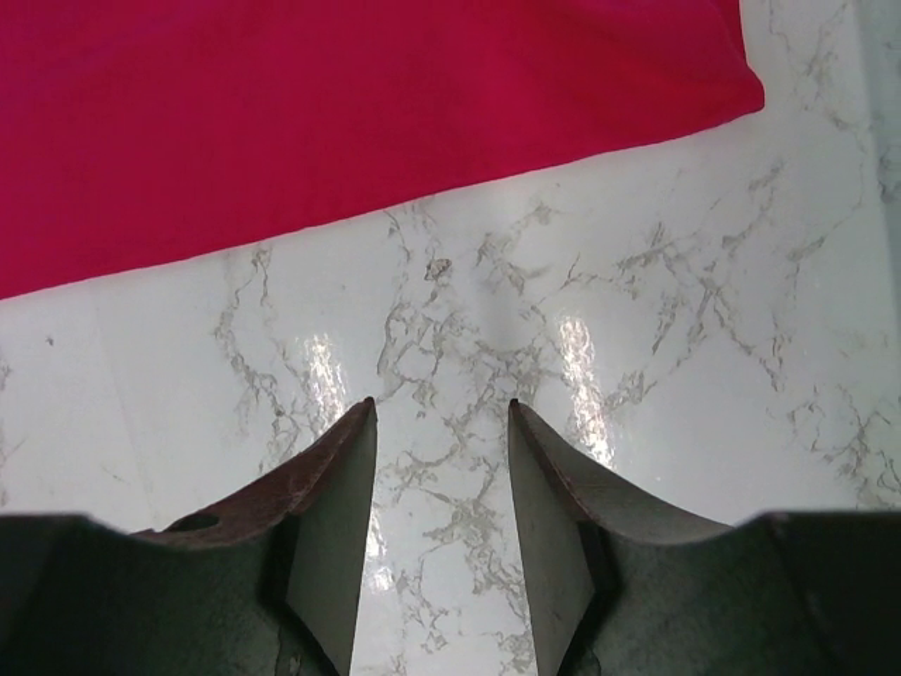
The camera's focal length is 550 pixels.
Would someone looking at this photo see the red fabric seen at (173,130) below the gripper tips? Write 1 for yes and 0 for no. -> 0.
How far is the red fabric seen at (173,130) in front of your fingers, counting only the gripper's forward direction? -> The forward distance from the fingertips along the gripper's pointing direction to the red fabric is 5.7 in.
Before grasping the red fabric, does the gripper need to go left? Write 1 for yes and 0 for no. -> 1
